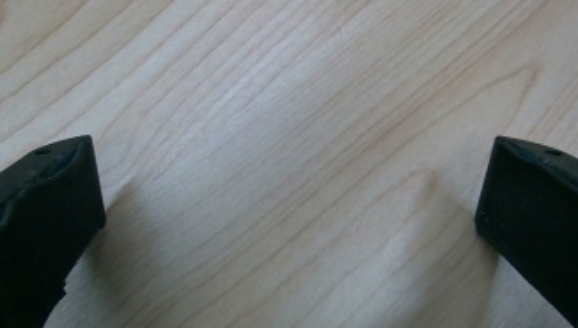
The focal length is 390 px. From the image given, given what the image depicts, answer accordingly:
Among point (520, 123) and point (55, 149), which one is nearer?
point (55, 149)

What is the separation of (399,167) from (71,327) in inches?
3.62

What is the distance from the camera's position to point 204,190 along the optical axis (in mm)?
101

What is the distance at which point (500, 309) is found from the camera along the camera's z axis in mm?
96

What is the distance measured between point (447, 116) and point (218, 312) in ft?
0.27

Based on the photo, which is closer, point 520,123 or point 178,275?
point 178,275

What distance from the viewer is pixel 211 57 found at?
0.12 m

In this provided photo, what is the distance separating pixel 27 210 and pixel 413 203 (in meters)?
0.09

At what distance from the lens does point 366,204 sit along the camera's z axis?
103mm

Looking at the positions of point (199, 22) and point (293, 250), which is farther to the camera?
point (199, 22)

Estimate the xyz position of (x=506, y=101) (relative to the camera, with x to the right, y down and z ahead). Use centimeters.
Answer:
(6.4, -1.8, 11.7)

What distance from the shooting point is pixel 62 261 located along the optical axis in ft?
0.23

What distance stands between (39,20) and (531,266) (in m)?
0.15

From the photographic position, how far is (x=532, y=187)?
7.6cm

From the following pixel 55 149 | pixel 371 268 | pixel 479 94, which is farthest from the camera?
pixel 479 94

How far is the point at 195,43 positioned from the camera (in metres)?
0.12

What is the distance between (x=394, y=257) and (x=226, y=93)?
2.55 inches

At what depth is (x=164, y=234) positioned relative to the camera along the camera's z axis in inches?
3.79

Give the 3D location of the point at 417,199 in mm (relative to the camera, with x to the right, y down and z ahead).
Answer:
(34, 9, 105)

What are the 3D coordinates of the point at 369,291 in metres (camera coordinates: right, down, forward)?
(0.019, 0.031, 0.095)

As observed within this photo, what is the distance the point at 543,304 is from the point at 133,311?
0.10m

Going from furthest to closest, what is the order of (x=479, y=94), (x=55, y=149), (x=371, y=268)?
1. (x=479, y=94)
2. (x=371, y=268)
3. (x=55, y=149)

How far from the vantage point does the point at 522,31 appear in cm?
12.8
